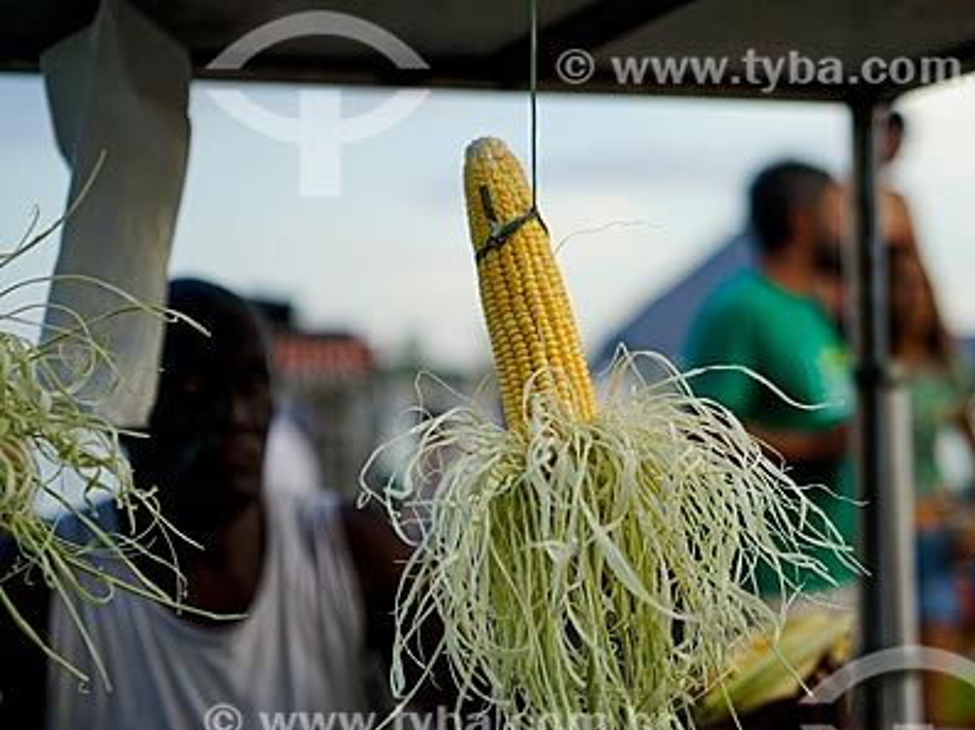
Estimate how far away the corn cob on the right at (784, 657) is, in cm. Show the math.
Edges: (698, 723), (853, 612)
Real size ~ 32.8 cm
Size in the image = sqrt((853 - 698)**2 + (723 - 612)**2) = 191 px
Focal length ~ 1610 px
Depth = focal length * real size / size in the image = 1610 * 32.8 / 191 = 276.5 cm
